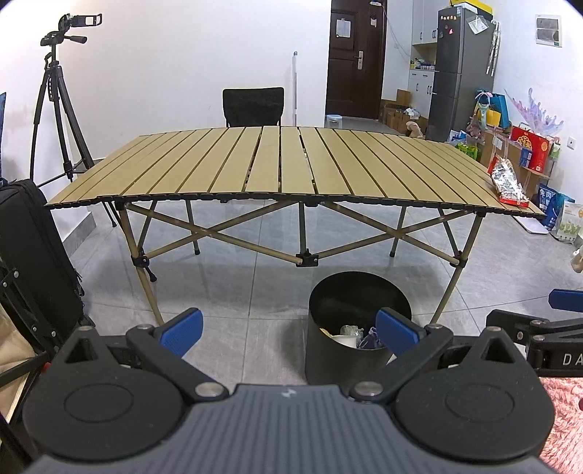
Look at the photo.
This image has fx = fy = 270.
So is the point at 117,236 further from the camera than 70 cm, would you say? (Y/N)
Y.

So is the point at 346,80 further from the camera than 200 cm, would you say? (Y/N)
Y.

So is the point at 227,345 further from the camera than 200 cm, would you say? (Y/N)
N.

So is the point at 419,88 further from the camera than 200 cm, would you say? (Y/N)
Y.

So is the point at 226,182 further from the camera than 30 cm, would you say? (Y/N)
Y.

